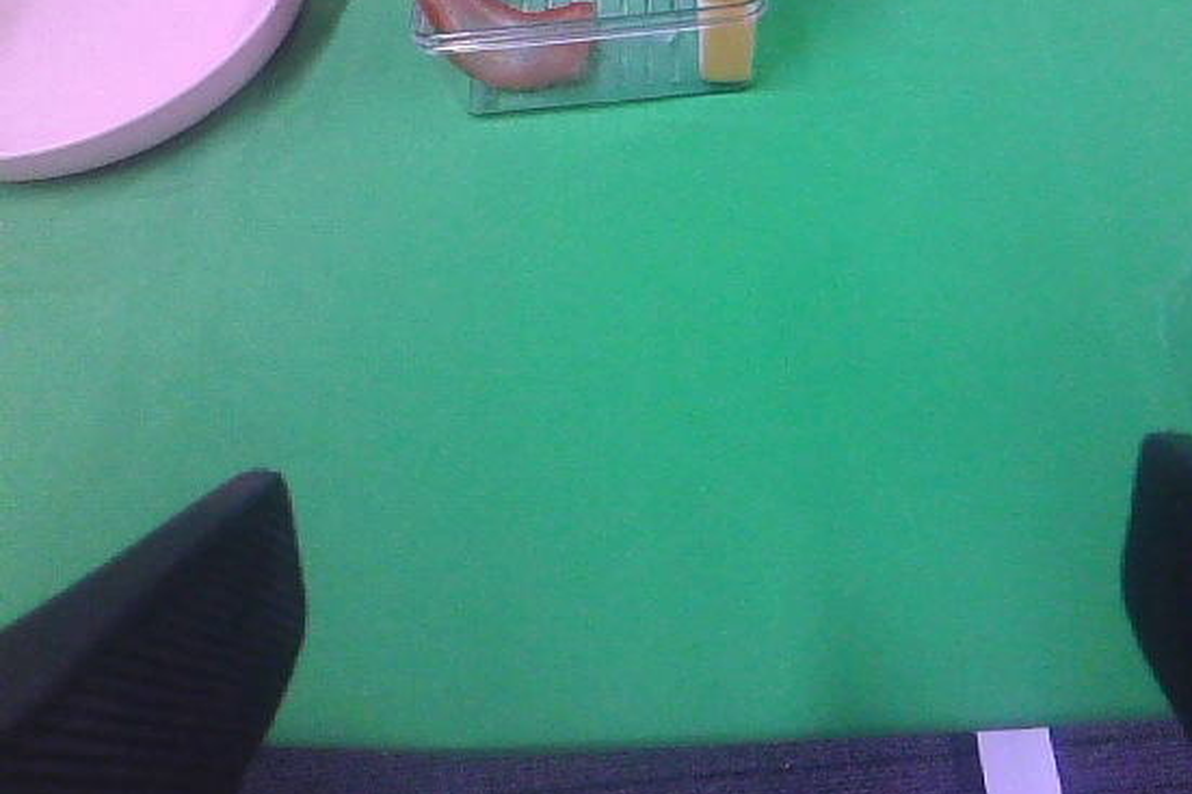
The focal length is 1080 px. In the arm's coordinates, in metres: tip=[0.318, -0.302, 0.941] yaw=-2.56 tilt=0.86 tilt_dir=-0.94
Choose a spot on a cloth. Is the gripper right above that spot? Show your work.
Cloth: at (717, 310)
Where the gripper would land: (720, 718)
Offset right in the picture ≈ 0.001 m
Offset up in the picture ≈ 0.131 m
Picture right, in the arm's axes = (cos(yaw), sin(yaw)) = (cos(-2.56), sin(-2.56)) = (-0.836, -0.549)
Picture up, in the arm's axes = (-sin(yaw), cos(yaw)) = (0.549, -0.836)
Move = offset right × picture right + offset up × picture up = 0.001 × (-0.836, -0.549) + 0.131 × (0.549, -0.836) = (0.071, -0.110) m
Goal = tip + move = (0.318, -0.302) + (0.071, -0.110) = (0.389, -0.412) m
Length of the move = √(0.071² + (-0.110)²) = 0.131 m
Lined up (within 0.02 m)? 0.131 ≥ 0.02, so no
